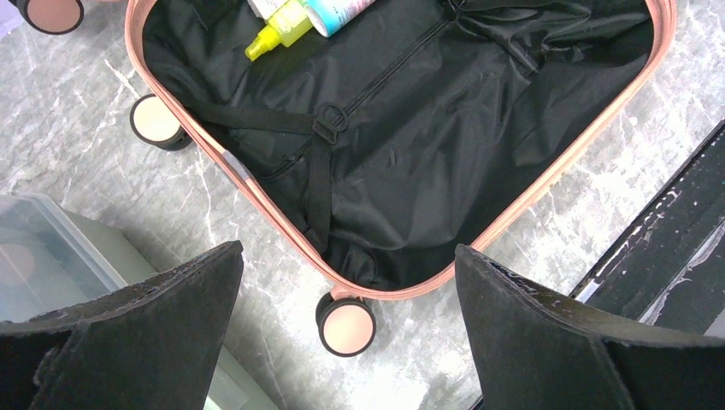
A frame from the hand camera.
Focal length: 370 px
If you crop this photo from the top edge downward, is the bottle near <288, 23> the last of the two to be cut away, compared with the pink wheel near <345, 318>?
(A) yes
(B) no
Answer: B
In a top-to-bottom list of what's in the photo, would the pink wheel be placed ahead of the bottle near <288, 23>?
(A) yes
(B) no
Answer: B
